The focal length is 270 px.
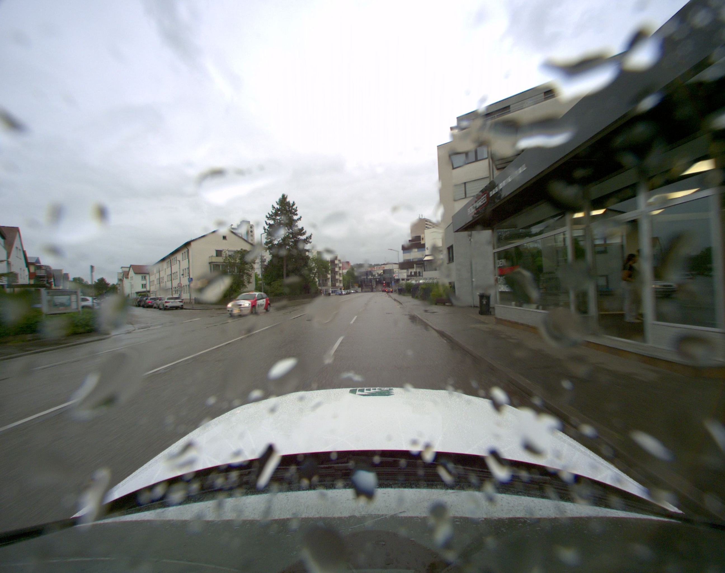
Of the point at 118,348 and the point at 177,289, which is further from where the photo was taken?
the point at 177,289

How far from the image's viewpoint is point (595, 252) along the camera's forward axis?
5510mm

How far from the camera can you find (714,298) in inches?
138

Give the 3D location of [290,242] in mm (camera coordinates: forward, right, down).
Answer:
(41439, -11769, -6430)

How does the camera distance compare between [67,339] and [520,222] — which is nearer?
[520,222]

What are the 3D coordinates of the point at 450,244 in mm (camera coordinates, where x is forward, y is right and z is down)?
(21550, 6580, -3147)

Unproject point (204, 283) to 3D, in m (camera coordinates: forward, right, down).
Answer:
(36.41, -21.88, -0.17)

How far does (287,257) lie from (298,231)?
4.37 metres

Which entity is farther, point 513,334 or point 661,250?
point 513,334

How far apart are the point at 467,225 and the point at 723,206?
5725mm

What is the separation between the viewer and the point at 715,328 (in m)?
3.49

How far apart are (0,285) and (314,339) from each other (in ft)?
74.7

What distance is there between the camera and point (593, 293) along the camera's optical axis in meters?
5.52

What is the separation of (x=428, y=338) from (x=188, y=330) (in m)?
9.89

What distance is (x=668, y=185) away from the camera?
4965mm

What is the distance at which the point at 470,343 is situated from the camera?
6.32m

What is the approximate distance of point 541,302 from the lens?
24.3 ft

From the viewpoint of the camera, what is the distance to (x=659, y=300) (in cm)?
447

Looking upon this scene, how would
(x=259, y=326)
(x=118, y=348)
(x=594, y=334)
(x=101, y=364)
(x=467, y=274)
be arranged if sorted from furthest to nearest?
1. (x=467, y=274)
2. (x=259, y=326)
3. (x=118, y=348)
4. (x=101, y=364)
5. (x=594, y=334)

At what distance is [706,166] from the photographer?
3510 millimetres

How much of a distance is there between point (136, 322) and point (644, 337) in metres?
22.2

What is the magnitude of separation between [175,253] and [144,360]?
1982 inches

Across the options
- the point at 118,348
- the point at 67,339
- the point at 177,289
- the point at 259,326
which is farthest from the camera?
the point at 177,289
